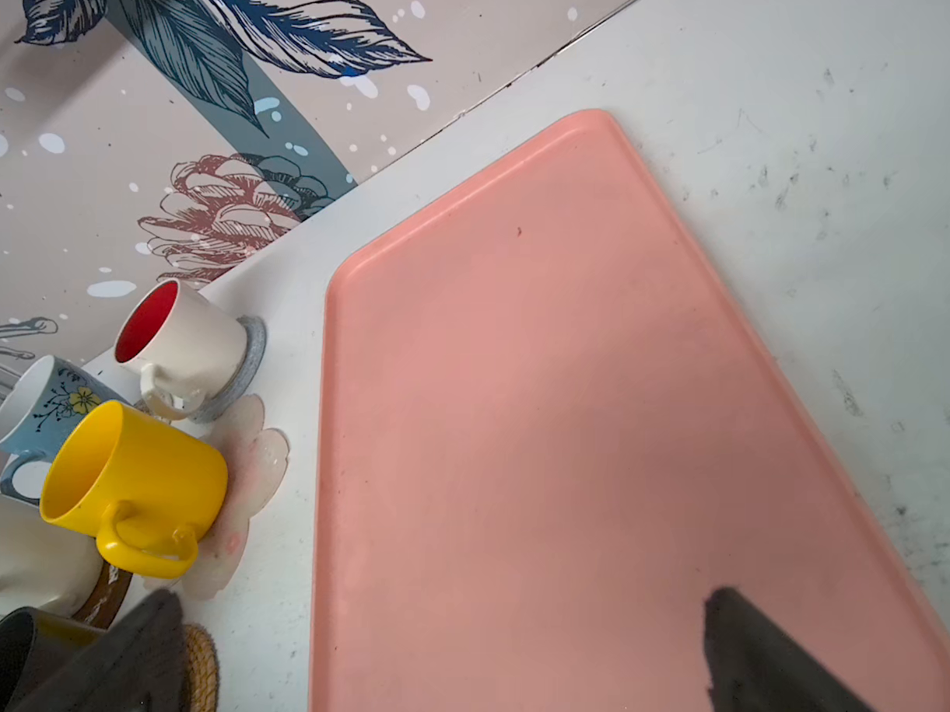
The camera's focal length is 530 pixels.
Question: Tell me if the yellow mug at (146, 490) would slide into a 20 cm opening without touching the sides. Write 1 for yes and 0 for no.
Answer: 1

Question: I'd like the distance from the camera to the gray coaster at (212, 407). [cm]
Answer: 48.8 cm

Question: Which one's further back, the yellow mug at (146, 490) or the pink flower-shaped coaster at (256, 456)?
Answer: the pink flower-shaped coaster

